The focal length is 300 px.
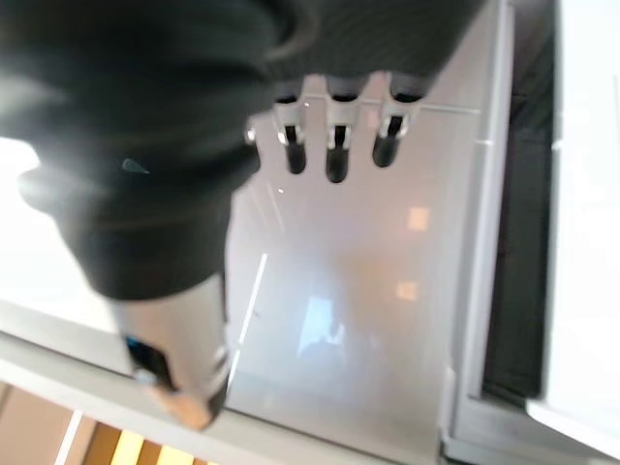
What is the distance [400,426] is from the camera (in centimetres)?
24.1

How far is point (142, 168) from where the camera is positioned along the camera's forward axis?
0.167 feet

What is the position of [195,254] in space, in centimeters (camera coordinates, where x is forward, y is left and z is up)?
(6.3, 2.1, -0.2)

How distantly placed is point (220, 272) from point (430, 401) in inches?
9.77

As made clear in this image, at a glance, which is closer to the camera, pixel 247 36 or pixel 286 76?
pixel 247 36

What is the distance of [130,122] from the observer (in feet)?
0.15

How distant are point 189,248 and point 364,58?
0.06 metres

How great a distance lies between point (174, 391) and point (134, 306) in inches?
1.33

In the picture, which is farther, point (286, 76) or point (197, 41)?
point (286, 76)

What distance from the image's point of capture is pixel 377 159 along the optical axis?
18.7 centimetres

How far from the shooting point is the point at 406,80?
0.374 feet

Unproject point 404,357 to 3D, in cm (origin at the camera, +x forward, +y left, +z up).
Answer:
(26.6, -9.5, -9.7)

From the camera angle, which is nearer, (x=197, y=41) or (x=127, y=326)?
(x=197, y=41)

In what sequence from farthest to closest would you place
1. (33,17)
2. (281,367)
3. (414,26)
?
(281,367)
(414,26)
(33,17)

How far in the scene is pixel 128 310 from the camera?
65 mm

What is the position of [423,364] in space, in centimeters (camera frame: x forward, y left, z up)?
(26.2, -11.0, -10.1)

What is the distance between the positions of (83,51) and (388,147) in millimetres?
162

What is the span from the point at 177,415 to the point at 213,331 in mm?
34

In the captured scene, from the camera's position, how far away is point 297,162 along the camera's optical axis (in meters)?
0.19

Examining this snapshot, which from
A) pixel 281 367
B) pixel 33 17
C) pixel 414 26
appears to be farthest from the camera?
pixel 281 367

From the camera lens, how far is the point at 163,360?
7.6 cm

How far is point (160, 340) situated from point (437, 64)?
96 millimetres

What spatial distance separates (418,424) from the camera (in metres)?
0.24
